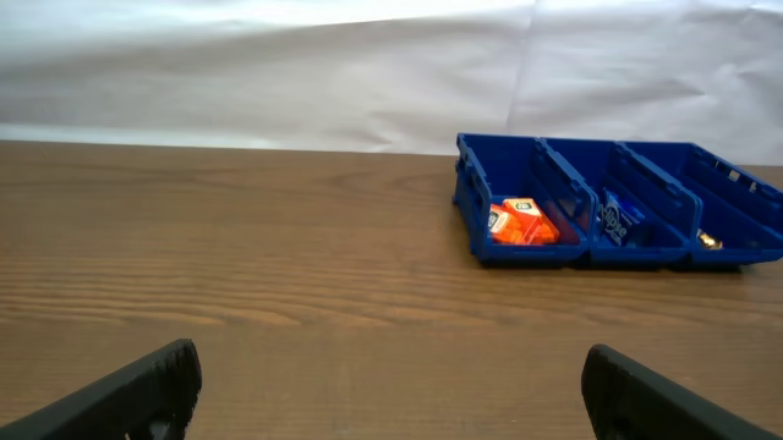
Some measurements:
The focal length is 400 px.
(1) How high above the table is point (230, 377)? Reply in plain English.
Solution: It's 0.00 m up.
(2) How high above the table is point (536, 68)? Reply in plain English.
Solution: Its height is 0.13 m.
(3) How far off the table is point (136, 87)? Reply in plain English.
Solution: Its height is 0.08 m.
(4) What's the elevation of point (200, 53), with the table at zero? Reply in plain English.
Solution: It's 0.13 m up.
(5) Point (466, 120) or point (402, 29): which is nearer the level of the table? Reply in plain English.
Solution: It's point (466, 120).
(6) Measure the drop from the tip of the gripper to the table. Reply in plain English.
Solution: I'd estimate 0.16 m.
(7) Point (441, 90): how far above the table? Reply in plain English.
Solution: Its height is 0.10 m.
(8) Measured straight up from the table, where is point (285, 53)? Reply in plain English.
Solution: It's 0.14 m up.
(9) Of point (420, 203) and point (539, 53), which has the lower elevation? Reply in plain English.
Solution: Point (420, 203) is lower.
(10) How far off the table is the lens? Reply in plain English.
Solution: The camera is at 0.24 m.
